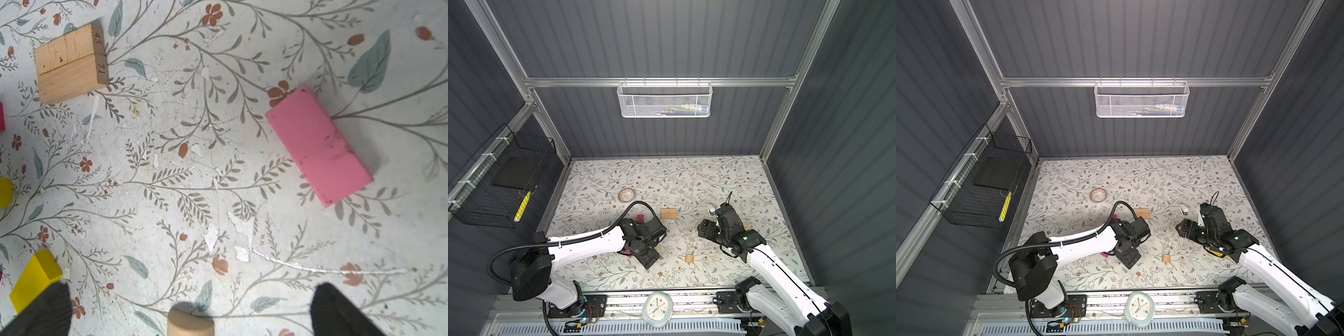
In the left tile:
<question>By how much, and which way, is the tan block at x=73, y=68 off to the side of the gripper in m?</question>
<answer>The lateral offset of the tan block at x=73, y=68 from the gripper fingertips is 0.100 m to the left.</answer>
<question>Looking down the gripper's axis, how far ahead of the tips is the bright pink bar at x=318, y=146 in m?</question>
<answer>The fingertips would draw even with the bright pink bar at x=318, y=146 after a forward move of 0.079 m.</answer>
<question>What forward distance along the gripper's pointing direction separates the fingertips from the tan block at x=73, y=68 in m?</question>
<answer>Only counting the approach direction, the tan block at x=73, y=68 is forward of the fingertip plane by 0.190 m.</answer>
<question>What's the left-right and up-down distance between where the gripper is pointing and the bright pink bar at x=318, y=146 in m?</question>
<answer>Relative to where the gripper currently aims, the bright pink bar at x=318, y=146 lies 0.072 m to the right and 0.008 m up.</answer>
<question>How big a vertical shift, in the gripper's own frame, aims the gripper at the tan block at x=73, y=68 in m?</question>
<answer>The TCP, moving up or down in the tool frame to center on the tan block at x=73, y=68, needs to go 0.019 m up.</answer>
